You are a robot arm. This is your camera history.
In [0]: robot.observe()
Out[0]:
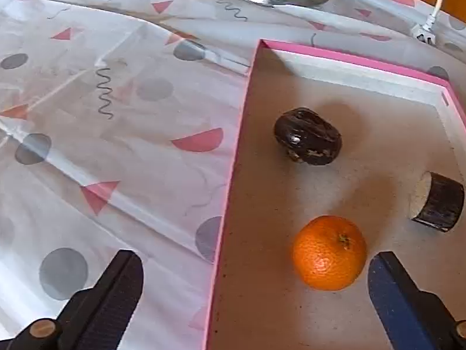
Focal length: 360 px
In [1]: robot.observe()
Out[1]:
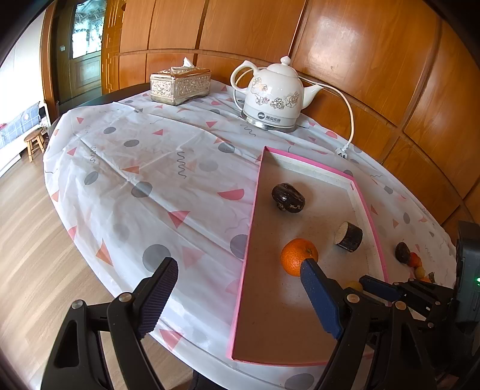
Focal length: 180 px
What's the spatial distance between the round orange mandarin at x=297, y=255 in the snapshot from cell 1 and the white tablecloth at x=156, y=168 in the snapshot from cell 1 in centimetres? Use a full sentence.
Measured point to point, the round orange mandarin at x=297, y=255 in the snapshot from cell 1 and the white tablecloth at x=156, y=168 in the snapshot from cell 1 are 22.7 cm apart.
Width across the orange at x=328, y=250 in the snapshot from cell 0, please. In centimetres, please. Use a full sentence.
A gripper closing on the orange at x=328, y=250 in the snapshot from cell 0 needs an opening of about 3.8 cm.
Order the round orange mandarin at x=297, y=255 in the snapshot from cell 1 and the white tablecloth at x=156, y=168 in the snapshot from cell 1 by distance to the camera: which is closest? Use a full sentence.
Looking at the round orange mandarin at x=297, y=255 in the snapshot from cell 1 and the white tablecloth at x=156, y=168 in the snapshot from cell 1, the camera sits closer to the round orange mandarin.
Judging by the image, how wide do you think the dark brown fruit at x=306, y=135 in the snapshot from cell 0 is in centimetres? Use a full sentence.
The real width of the dark brown fruit at x=306, y=135 in the snapshot from cell 0 is roughly 4.5 cm.
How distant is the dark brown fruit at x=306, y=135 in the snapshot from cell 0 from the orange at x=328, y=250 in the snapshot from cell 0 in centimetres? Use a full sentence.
The orange at x=328, y=250 in the snapshot from cell 0 and the dark brown fruit at x=306, y=135 in the snapshot from cell 0 sit about 8.3 cm from each other.
